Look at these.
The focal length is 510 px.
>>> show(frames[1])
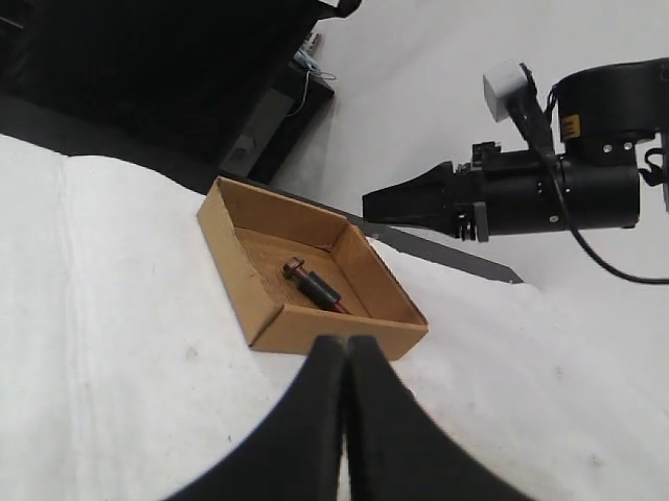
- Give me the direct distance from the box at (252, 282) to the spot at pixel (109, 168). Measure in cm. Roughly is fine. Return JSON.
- {"value_cm": 17}
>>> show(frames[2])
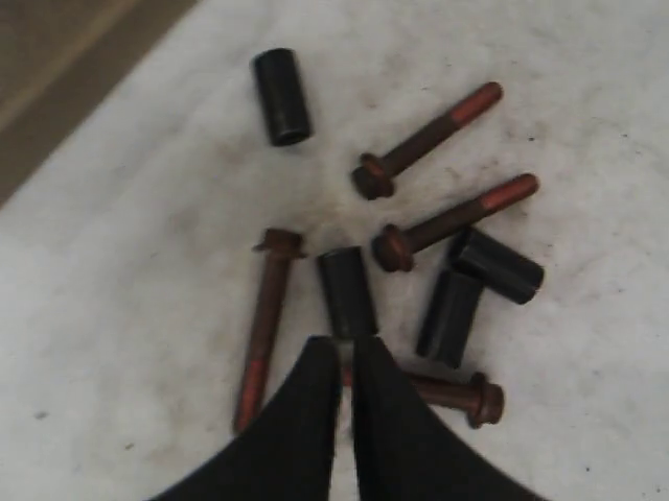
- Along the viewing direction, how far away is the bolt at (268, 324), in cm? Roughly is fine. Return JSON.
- {"value_cm": 19}
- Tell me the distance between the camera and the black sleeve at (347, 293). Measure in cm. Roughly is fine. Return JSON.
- {"value_cm": 19}
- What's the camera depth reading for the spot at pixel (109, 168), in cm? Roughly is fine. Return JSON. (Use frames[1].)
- {"value_cm": 41}
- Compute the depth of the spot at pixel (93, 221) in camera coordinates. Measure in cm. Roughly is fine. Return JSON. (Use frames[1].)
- {"value_cm": 35}
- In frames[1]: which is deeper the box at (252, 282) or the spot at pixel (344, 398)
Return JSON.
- {"value": "box at (252, 282)"}
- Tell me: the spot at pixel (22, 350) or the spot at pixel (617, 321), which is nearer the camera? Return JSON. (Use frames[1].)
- {"value": "spot at pixel (22, 350)"}
